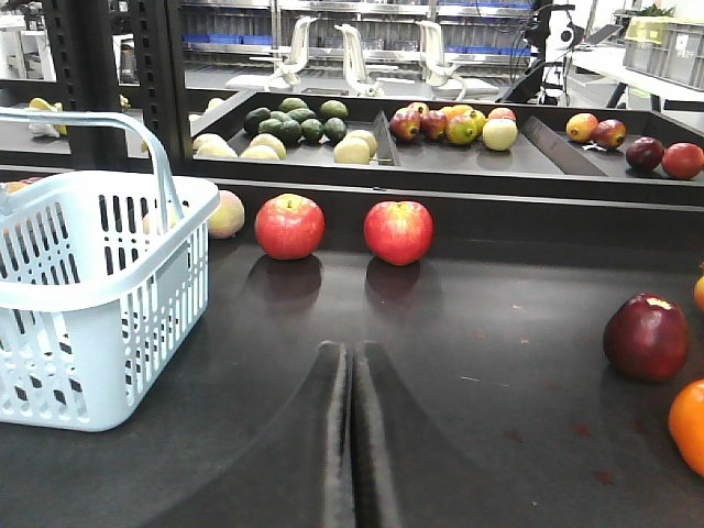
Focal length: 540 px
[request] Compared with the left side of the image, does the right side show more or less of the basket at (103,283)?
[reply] less
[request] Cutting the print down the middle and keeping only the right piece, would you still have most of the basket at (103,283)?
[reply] no
